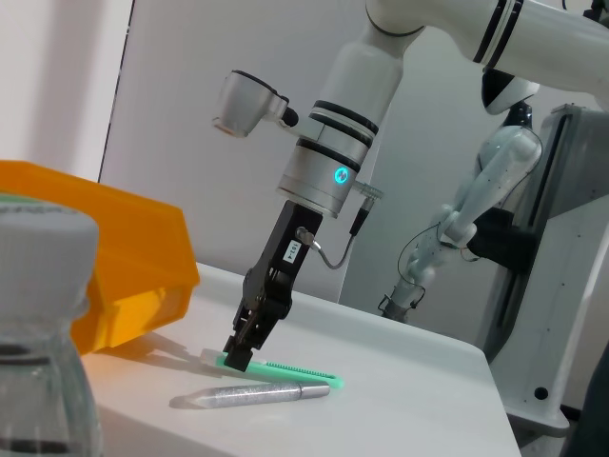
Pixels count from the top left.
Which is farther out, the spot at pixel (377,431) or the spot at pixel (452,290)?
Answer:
The spot at pixel (452,290)
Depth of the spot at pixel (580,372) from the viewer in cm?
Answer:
263 centimetres
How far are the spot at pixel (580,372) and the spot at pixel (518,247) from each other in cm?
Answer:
103 centimetres
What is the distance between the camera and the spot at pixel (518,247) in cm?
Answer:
196 centimetres
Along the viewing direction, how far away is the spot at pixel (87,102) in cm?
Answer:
81 centimetres
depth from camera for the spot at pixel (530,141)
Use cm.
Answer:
178 centimetres
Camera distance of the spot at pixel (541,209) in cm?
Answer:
191 centimetres
